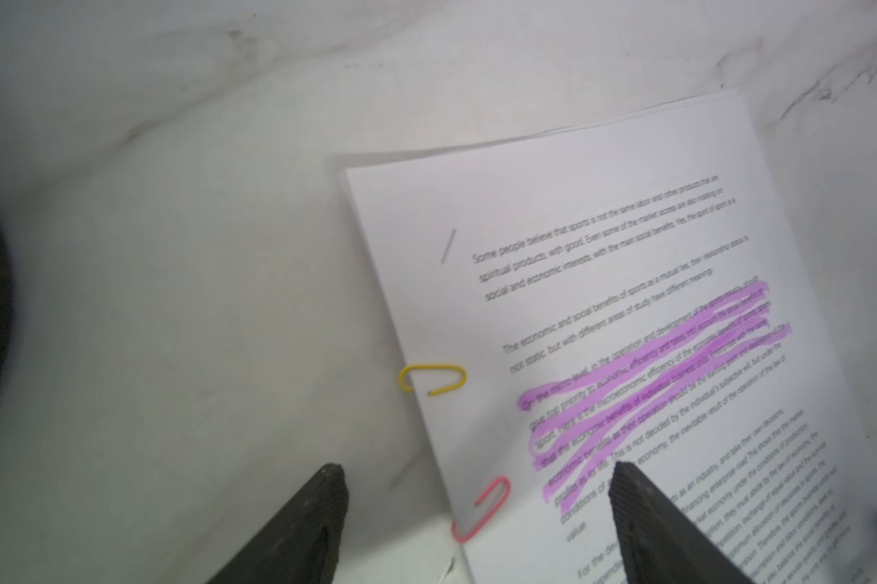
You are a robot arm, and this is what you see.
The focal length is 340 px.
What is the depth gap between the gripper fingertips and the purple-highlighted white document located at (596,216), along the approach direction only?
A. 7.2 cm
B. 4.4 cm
A. 7.2 cm
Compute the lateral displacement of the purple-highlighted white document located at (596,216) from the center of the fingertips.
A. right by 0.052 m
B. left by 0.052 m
A. right by 0.052 m
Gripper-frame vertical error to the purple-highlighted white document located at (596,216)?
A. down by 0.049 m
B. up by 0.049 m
B. up by 0.049 m
